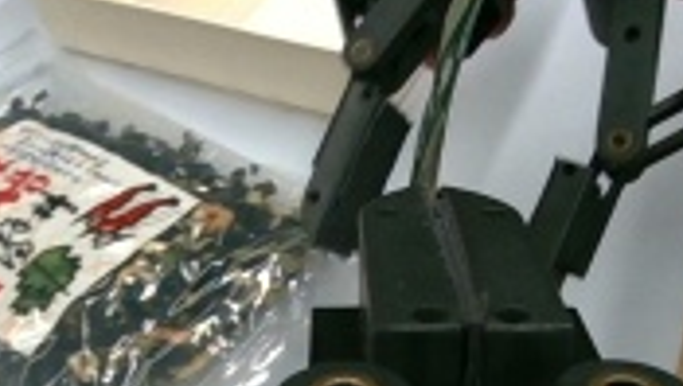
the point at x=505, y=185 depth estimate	401 mm
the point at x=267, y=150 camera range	428 mm
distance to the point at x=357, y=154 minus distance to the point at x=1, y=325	-126 mm
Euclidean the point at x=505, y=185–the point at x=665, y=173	77 mm
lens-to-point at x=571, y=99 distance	439 mm
